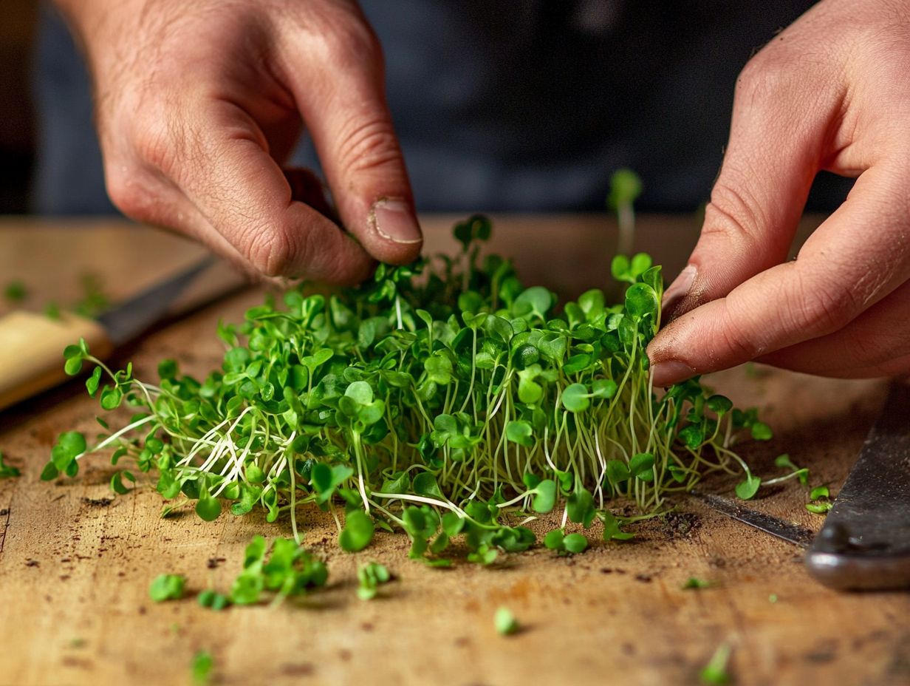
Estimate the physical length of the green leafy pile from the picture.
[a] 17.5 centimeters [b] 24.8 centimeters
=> [a] 17.5 centimeters
